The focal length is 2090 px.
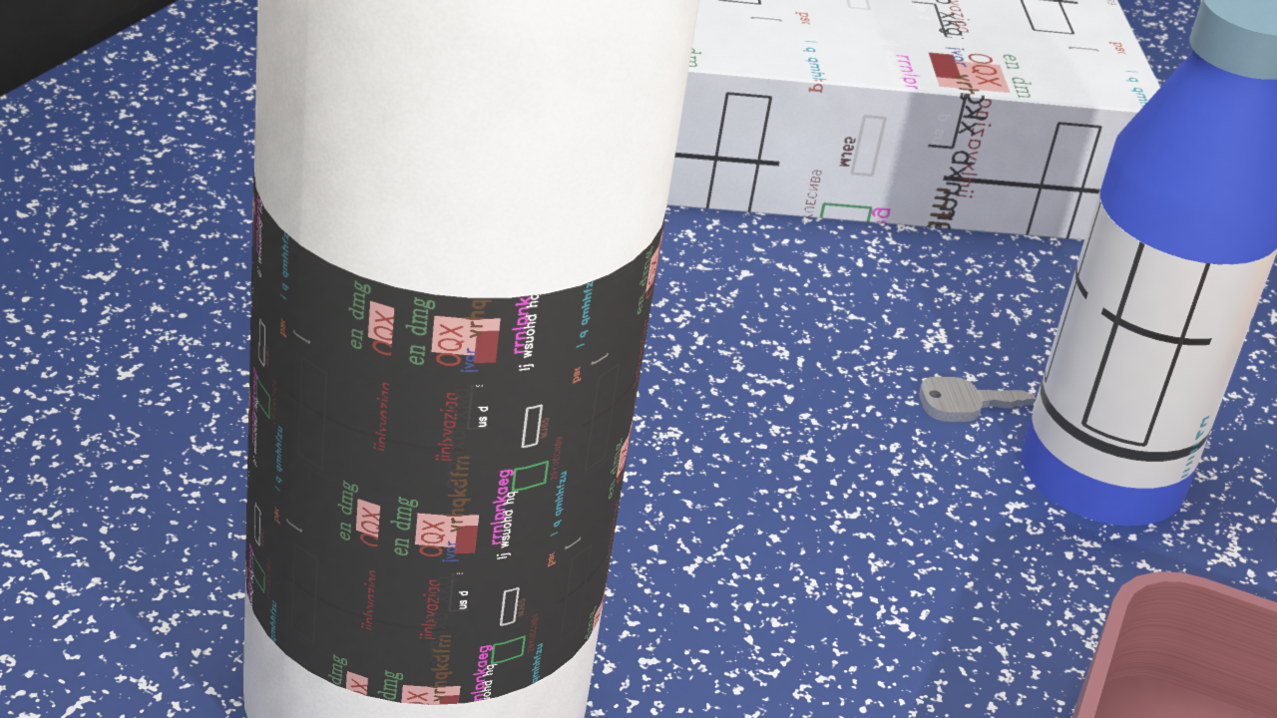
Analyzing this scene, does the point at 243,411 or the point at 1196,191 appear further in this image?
the point at 243,411

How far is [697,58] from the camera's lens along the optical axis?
715mm

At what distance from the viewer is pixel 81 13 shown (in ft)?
2.593

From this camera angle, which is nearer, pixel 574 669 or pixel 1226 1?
pixel 574 669

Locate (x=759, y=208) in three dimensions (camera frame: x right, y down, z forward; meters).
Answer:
(0.043, -0.053, 0.743)

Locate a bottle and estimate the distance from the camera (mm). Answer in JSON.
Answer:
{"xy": [1165, 280], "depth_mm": 578}

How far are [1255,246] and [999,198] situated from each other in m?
0.179

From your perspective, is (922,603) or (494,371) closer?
(494,371)

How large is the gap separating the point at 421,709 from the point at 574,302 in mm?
115

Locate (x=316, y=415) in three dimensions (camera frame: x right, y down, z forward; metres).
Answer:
(-0.068, 0.012, 0.440)

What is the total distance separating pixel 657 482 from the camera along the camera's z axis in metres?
0.618

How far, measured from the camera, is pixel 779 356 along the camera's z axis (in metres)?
0.676

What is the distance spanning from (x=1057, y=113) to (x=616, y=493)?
0.309 meters

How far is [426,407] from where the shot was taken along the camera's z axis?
42.8 cm

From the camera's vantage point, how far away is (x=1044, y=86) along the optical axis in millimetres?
731

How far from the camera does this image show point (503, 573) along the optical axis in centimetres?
46.1

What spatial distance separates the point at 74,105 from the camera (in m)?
0.744

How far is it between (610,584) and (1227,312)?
189 mm
